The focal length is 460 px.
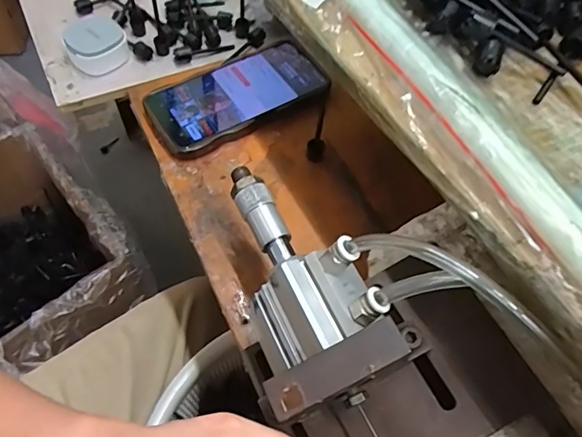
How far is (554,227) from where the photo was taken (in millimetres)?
207

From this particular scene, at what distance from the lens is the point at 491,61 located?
259mm

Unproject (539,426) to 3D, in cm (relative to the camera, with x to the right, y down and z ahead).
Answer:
(13.1, 11.0, 25.1)

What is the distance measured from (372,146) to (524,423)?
9.84 inches

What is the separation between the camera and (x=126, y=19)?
0.463 metres

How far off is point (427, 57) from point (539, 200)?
0.325ft

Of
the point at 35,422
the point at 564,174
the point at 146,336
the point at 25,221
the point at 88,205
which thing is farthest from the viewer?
the point at 25,221

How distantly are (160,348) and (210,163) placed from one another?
0.731 feet

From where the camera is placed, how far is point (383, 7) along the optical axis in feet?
0.907

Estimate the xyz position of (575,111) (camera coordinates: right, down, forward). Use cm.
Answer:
(16.0, -6.1, 26.5)

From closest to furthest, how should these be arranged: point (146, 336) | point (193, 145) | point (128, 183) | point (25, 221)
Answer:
point (193, 145) < point (146, 336) < point (25, 221) < point (128, 183)

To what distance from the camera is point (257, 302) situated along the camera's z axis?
0.270 m

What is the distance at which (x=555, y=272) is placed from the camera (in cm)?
20.6

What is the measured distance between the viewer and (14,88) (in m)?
0.901

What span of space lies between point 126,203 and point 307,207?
3.464ft

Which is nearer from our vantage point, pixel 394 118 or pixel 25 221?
pixel 394 118

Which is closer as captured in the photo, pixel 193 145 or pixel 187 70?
pixel 193 145

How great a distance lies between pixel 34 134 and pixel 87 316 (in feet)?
1.022

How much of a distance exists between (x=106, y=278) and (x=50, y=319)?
8.3 centimetres

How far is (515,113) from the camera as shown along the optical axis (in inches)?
10.27

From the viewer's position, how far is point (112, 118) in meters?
1.330

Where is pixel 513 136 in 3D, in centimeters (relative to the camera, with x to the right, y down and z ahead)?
(11.0, -4.1, 23.3)

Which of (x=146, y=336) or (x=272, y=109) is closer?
(x=272, y=109)
